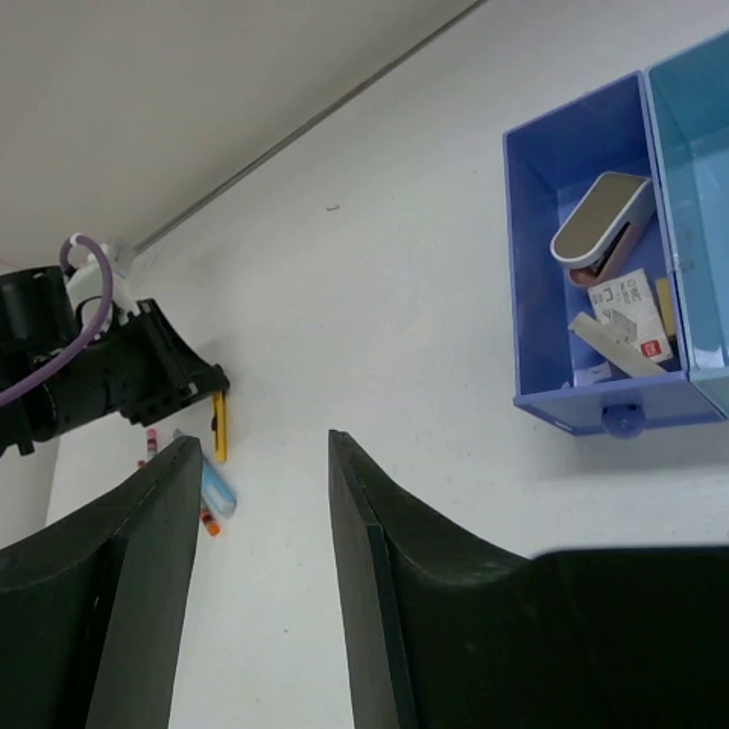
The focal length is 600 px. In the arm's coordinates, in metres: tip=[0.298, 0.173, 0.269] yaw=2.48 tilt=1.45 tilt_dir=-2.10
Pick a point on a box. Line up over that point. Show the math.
Box: at (549, 184)
Spot straight below the gripper: (628, 573)
Gap right in the picture ≈ 0.025 m (measured in the arm's xy plane; from this camera angle, the point appears left of the landing spot)
Gap up in the picture ≈ 0.226 m
Picture right, in the arm's axes = (cos(yaw), sin(yaw)) = (cos(2.48), sin(2.48)) = (-0.789, 0.614)
Picture up, in the arm's axes = (-sin(yaw), cos(yaw)) = (-0.614, -0.789)
Move = gap right · picture right + gap up · picture up = 0.025 · (-0.789, 0.614) + 0.226 · (-0.614, -0.789) = (-0.158, -0.163) m
New position = tip + move = (0.298, 0.173) + (-0.158, -0.163) = (0.140, 0.010) m
Distance to move = √((-0.158)² + (-0.163)²) = 0.227 m
Already lined up (within 0.02 m)? 0.227 ≥ 0.02, so no
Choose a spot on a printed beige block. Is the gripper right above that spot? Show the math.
Printed beige block: at (632, 312)
Spot straight below the gripper: (628, 573)
Gap right in the picture ≈ 0.044 m
Gap up in the picture ≈ 0.122 m
Picture right, in the arm's axes = (cos(yaw), sin(yaw)) = (cos(2.48), sin(2.48)) = (-0.789, 0.614)
Picture up, in the arm's axes = (-sin(yaw), cos(yaw)) = (-0.614, -0.789)
Move = gap right · picture right + gap up · picture up = 0.044 · (-0.789, 0.614) + 0.122 · (-0.614, -0.789) = (-0.110, -0.069) m
New position = tip + move = (0.298, 0.173) + (-0.110, -0.069) = (0.188, 0.104) m
Distance to move = √((-0.110)² + (-0.069)²) = 0.130 m
Lined up (within 0.02 m)? 0.130 ≥ 0.02, so no
